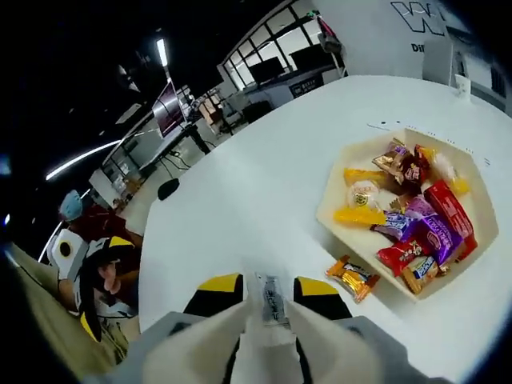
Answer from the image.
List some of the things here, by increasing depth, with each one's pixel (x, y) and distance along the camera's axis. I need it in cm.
1. orange candy wrapper: [359, 282], 10.6 cm
2. purple candy wrapper: [398, 226], 10.7 cm
3. brown candy wrapper: [398, 162], 13.5 cm
4. black office chair: [166, 190], 48.2 cm
5. black computer monitor: [168, 114], 66.5 cm
6. black computer monitor: [266, 70], 211.9 cm
7. black office chair: [255, 111], 230.7 cm

